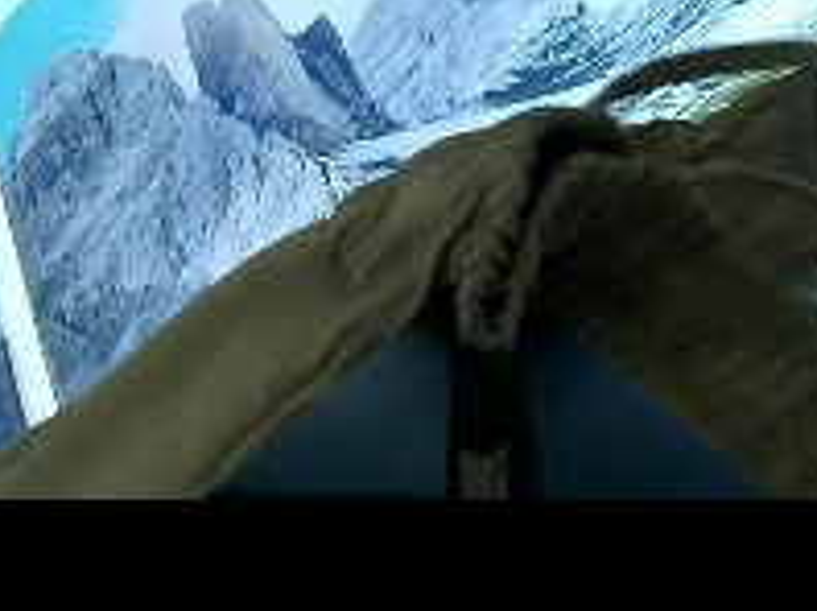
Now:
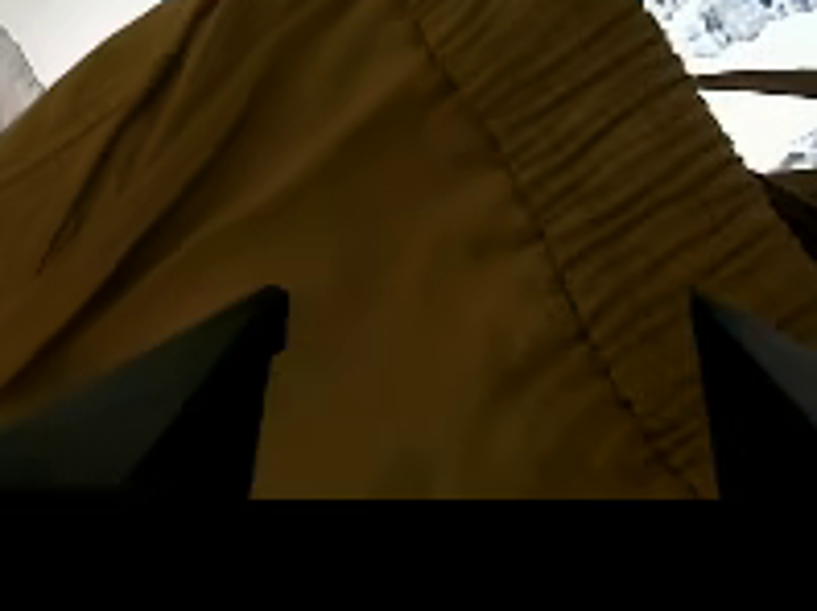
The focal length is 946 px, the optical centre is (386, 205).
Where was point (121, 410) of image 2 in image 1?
on the gripper
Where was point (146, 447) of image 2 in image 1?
on the gripper
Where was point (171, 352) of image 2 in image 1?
on the gripper
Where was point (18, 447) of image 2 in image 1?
on the gripper
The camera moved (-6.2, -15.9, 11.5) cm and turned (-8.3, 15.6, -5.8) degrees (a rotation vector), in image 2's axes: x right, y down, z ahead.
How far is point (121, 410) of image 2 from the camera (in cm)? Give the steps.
Same point in image 1: it moves with the camera, so can't triangulate
Depth ~ 11.9 cm
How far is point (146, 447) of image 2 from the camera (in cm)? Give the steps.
Same point in image 1: it moves with the camera, so can't triangulate
Depth ~ 11.6 cm
